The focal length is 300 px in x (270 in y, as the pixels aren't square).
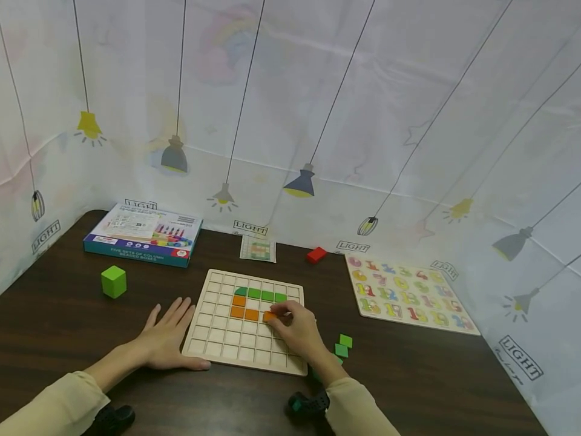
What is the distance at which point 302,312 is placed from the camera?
549 mm

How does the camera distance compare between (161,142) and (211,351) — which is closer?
(211,351)

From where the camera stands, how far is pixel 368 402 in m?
0.430

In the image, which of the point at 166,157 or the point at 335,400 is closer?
the point at 335,400

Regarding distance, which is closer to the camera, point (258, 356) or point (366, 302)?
point (258, 356)

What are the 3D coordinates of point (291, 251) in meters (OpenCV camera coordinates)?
(0.000, 0.100, 0.816)

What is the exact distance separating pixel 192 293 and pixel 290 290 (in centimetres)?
21.7

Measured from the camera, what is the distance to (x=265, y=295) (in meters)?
0.653

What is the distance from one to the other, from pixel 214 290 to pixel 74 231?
39.2cm

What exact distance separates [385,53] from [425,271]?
2.111ft

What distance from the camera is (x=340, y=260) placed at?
0.829m

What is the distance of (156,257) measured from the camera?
652 millimetres

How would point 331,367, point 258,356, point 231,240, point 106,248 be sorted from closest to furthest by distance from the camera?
point 331,367
point 258,356
point 106,248
point 231,240

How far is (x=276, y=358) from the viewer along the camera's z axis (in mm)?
536

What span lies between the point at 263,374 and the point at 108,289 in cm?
33.7

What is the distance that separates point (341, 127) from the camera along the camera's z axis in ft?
2.009

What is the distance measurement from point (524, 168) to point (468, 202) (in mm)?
128

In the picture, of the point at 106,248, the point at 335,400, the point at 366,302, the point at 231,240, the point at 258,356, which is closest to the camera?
the point at 335,400

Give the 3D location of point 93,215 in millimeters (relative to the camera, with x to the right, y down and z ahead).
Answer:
(-523, -8, 756)

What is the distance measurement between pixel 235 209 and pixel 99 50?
1.470ft

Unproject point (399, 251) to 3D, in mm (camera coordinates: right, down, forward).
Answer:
(302, 103, 855)

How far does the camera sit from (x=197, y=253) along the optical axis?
728 mm

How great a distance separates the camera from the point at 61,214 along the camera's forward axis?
0.650 meters
